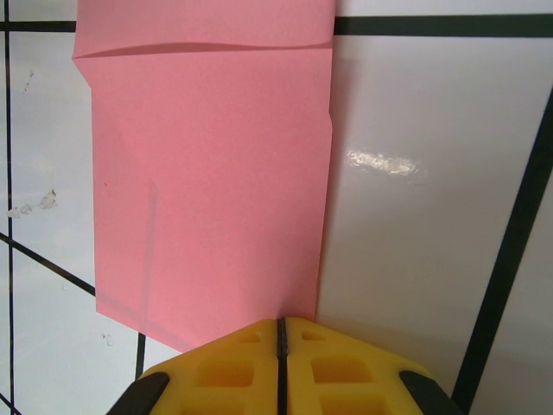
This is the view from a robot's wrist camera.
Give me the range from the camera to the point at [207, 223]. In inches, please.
4.0 in
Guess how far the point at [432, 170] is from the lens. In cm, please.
7.1 cm
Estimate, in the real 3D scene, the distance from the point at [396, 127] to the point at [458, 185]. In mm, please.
18 mm
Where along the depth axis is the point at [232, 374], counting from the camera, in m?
0.072 m
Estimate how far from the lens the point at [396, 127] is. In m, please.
0.074 m
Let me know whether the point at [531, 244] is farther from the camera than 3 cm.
Yes
